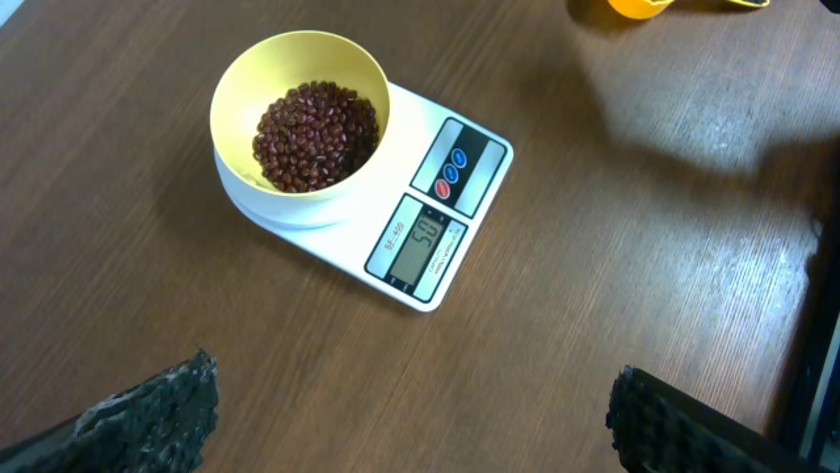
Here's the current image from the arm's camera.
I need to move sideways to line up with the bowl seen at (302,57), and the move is 9cm to the left.
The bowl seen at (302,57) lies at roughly 31cm from the camera.
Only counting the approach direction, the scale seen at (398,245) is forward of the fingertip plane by 21cm.
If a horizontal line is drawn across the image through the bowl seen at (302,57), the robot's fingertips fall below it.
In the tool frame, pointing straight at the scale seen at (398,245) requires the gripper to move down.
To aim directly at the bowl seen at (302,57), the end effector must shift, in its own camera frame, up.
